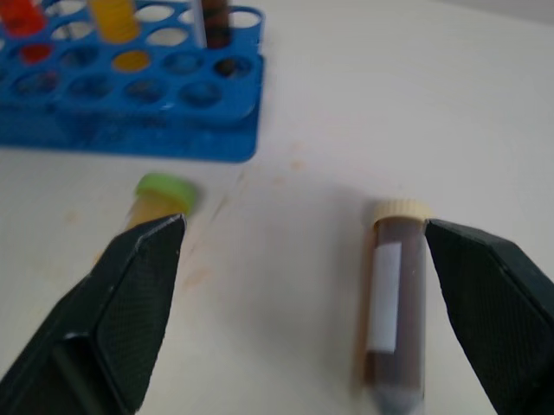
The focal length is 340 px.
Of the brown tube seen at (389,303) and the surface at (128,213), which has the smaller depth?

The brown tube seen at (389,303)

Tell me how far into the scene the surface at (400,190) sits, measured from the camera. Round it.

~25 centimeters

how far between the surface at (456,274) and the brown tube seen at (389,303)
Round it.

~10 centimeters

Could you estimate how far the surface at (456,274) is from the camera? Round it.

~8 centimeters

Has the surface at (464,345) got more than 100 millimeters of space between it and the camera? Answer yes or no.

No

